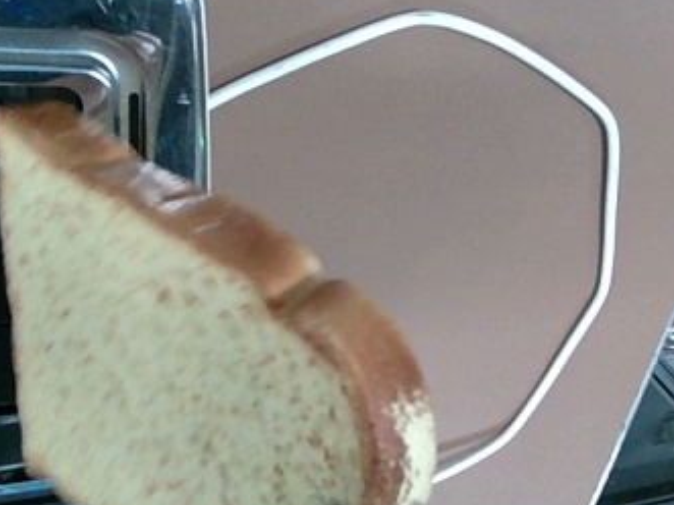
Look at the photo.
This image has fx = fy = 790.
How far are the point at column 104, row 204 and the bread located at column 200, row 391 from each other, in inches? Close to 1.8in.
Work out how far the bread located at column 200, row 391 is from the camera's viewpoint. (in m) The bread located at column 200, row 391 sits about 0.176m away.
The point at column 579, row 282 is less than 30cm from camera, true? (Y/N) N
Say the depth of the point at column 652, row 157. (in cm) I'd estimate 51.7cm.
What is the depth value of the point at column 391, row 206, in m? It's 0.479m away.
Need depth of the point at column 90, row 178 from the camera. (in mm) The point at column 90, row 178 sits about 182mm away.
